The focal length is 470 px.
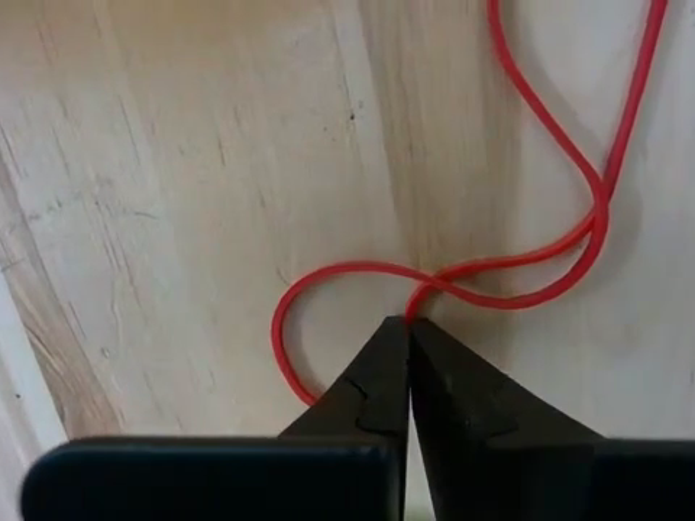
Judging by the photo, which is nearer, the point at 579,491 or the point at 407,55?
the point at 579,491

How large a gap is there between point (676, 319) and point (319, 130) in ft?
0.298

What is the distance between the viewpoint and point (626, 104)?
3.68 inches

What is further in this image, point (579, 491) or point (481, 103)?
point (481, 103)

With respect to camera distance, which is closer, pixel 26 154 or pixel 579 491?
pixel 579 491

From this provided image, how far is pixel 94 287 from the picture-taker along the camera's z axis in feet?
0.366

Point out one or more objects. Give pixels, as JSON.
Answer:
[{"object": "red rubber band", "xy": [601, 212]}]

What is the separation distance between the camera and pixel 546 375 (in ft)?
0.358

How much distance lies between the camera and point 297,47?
9.6cm

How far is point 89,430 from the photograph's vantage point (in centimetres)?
12.1

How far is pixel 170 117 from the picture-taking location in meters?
0.101

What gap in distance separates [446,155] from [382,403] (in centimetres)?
5.6

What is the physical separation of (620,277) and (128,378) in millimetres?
119

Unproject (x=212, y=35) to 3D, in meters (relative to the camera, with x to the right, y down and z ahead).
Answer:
(-0.028, -0.046, 0.096)

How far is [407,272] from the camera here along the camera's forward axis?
0.345ft

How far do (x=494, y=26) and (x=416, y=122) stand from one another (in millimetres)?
24

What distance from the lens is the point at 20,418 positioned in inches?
4.80

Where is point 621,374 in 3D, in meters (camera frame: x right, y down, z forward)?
(0.065, 0.027, 0.108)
